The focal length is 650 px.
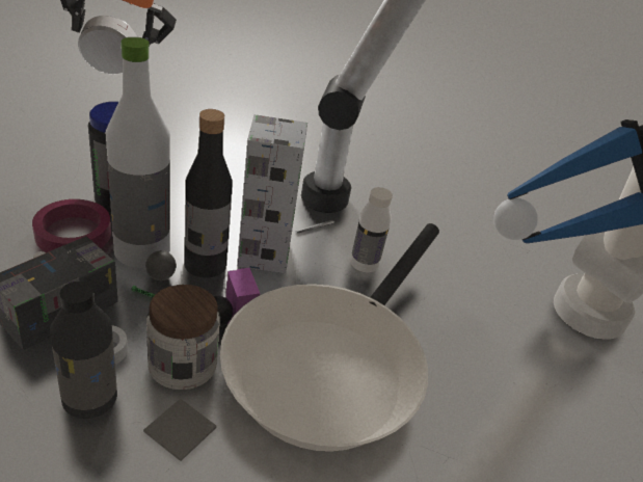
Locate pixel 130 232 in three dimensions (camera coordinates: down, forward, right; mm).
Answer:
(-11, 846, -247)

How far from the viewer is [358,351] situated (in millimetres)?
817

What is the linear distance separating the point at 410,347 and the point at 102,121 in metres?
0.503

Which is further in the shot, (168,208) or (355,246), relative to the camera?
(355,246)

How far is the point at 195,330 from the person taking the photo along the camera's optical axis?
683 millimetres

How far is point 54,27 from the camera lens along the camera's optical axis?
1439 millimetres

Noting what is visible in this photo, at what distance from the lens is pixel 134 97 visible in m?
0.751

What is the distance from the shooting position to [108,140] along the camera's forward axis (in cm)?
77.8

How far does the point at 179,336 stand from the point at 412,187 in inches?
23.04

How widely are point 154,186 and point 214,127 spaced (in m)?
0.116

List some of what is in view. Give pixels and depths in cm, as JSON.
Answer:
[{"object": "pan", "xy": [328, 360], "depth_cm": 79.8}, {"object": "can", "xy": [104, 43], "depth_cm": 96.2}, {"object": "ball", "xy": [515, 218], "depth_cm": 59.8}, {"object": "bottle", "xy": [208, 201], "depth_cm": 80.8}]

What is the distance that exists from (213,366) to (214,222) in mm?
188

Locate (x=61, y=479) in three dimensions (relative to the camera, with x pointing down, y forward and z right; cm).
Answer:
(23.3, 63.5, -25.3)

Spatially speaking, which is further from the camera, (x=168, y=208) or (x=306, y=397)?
(x=168, y=208)

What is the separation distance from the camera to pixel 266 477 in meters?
0.669

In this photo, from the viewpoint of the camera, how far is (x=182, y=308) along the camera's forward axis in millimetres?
701

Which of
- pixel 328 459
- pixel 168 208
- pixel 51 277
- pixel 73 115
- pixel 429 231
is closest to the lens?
pixel 328 459

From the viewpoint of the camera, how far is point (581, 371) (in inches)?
33.54
